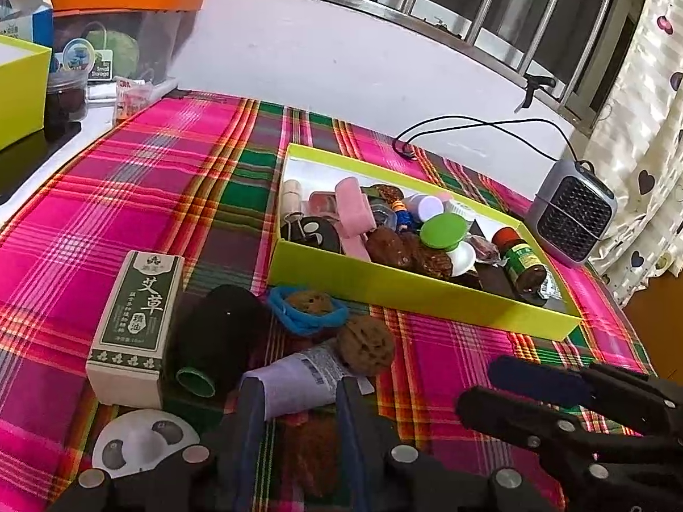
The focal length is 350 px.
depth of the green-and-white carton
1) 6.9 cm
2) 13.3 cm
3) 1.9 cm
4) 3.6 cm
2
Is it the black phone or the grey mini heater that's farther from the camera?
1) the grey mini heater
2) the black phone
1
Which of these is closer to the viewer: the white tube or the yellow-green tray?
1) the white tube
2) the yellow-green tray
1
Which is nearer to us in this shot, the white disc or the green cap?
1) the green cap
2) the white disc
2
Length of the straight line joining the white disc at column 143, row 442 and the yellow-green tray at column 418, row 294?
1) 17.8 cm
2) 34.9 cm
1
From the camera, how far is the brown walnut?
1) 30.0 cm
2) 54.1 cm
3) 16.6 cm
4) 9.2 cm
3
